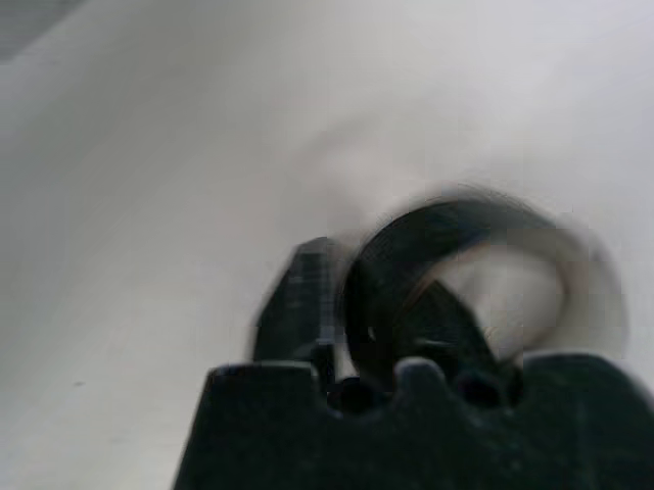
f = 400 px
For pixel x=244, y=452 versus pixel x=276, y=295, the deeper object is pixel x=276, y=295.
Out of pixel x=212, y=421 and pixel x=288, y=285, closest to the camera is pixel x=212, y=421.
The distance between the lens and pixel x=272, y=412 is 0.05 meters.
Pixel x=272, y=412 and pixel x=276, y=295 sit about 0.03 meters from each other.
Between pixel x=530, y=438 and pixel x=345, y=285, the one that lies farther from the camera is pixel x=345, y=285.
